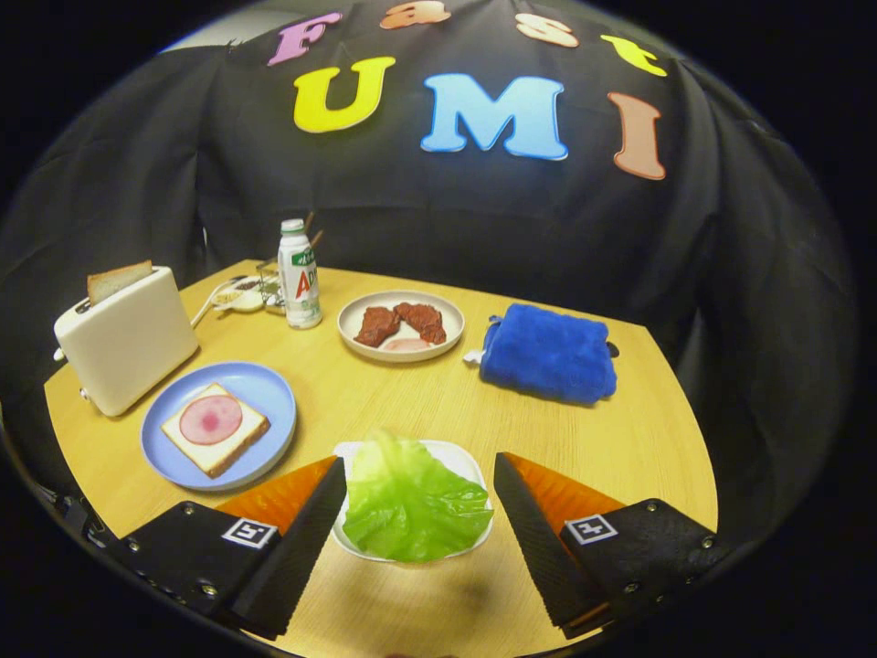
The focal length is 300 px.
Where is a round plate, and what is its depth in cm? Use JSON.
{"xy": [392, 298], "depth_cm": 58.6}
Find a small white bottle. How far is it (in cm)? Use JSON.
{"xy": [294, 254], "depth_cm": 42.3}
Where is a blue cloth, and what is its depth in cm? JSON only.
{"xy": [546, 350], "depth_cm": 37.6}
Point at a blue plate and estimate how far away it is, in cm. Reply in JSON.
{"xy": [250, 380], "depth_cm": 34.8}
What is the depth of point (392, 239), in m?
0.761
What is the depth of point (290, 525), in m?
0.073
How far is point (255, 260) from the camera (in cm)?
87.4
